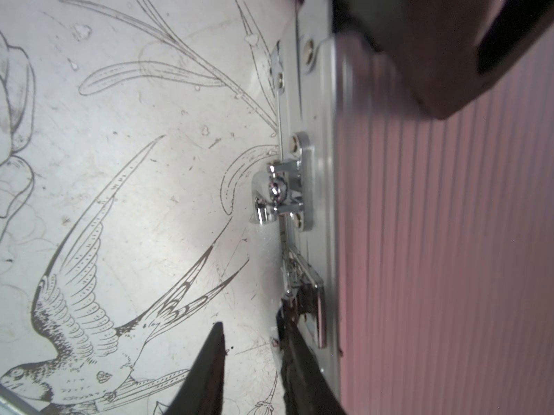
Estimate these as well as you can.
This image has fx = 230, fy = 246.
- range to the chrome latch seen at <313, 305> (centimeters): 10.1
- range to the surface at <464, 170> (centimeters): 9.1
- range to the surface at <238, 200> (centimeters): 12.9
- range to the surface at <11, 127> (centimeters): 9.4
- range to the surface at <6, 350> (centimeters): 11.6
- range to the surface at <103, 111> (centimeters): 10.2
- the surface at <63, 389> range from camera (centimeters): 13.0
- viewer distance to the surface at <439, 287> (centimeters): 10.6
